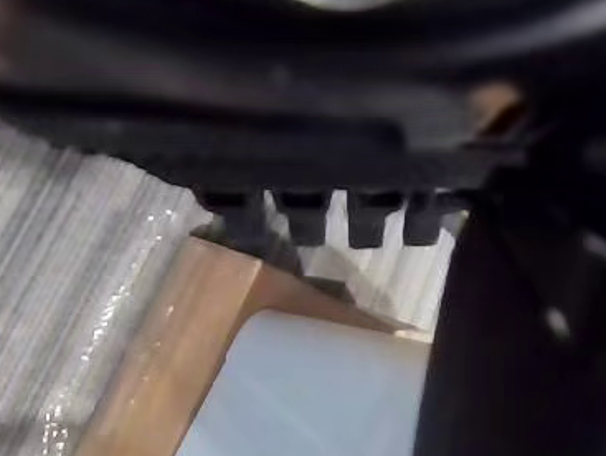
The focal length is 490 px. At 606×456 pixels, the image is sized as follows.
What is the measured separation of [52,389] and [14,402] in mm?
45

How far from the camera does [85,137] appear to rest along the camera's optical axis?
64 mm

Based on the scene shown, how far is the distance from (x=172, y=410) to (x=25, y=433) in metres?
0.216

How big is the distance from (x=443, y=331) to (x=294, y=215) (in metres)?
0.073

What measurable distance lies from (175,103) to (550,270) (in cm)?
4.2

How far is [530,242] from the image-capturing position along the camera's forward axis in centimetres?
4.9

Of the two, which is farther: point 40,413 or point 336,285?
point 336,285

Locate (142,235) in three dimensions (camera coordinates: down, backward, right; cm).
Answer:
(1.4, -72.5, -22.8)

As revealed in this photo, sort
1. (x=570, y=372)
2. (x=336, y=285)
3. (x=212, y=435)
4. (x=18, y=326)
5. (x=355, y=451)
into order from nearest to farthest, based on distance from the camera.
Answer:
1. (x=570, y=372)
2. (x=355, y=451)
3. (x=212, y=435)
4. (x=18, y=326)
5. (x=336, y=285)

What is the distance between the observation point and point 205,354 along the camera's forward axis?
23.88 inches

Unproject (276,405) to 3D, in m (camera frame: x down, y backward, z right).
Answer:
(0.178, -0.477, -0.026)

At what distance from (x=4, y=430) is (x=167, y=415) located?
0.717ft

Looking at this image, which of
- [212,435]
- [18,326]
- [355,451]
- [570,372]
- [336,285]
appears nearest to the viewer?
[570,372]

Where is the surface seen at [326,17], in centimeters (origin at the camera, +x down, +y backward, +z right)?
(-1.9, -4.7, 0.2)

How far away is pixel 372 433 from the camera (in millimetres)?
375

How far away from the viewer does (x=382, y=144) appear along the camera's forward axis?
2.49 inches

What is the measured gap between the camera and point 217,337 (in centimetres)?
60.5

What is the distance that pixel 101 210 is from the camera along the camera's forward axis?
684 millimetres

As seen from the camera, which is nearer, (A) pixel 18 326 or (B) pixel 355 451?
(B) pixel 355 451

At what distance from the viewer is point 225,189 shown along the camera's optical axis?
0.337 feet

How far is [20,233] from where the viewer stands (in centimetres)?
62.6

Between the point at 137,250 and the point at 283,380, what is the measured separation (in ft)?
1.122

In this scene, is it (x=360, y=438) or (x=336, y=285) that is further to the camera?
(x=336, y=285)
